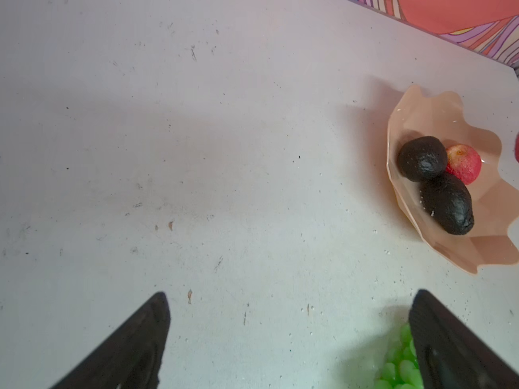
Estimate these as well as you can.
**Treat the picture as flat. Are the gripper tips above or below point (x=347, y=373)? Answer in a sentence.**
In the picture, the gripper tips are above point (x=347, y=373).

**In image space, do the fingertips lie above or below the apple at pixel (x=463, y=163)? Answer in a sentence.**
The fingertips appear below the apple at pixel (x=463, y=163) in the photo.

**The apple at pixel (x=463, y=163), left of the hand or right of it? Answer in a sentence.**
To center on the apple at pixel (x=463, y=163), the arm must translate right.

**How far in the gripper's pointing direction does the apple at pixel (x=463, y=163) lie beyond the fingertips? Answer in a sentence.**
Counting only the direction the gripper points, the apple at pixel (x=463, y=163) is ahead of the jaw tips by 27.4 cm.

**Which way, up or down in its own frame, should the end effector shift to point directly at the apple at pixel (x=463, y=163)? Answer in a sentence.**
In gripper coordinates, the vertical direction toward the apple at pixel (x=463, y=163) is down.

